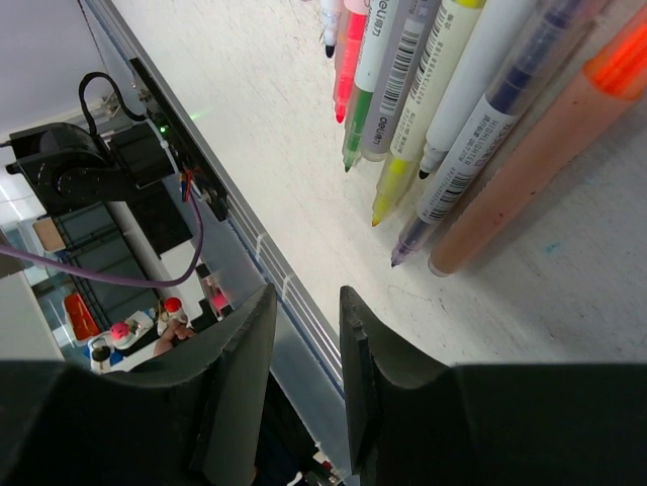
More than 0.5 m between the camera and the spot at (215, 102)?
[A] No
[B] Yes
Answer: A
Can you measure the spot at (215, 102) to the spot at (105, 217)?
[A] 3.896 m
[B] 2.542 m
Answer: B
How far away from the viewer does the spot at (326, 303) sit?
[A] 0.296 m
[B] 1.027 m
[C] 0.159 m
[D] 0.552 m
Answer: A
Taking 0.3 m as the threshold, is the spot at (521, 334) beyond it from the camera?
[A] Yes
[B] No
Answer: B
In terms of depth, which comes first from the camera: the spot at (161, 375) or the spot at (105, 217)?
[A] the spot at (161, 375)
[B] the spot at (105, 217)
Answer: A
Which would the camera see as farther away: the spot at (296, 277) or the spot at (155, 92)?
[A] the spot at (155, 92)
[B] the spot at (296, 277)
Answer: A
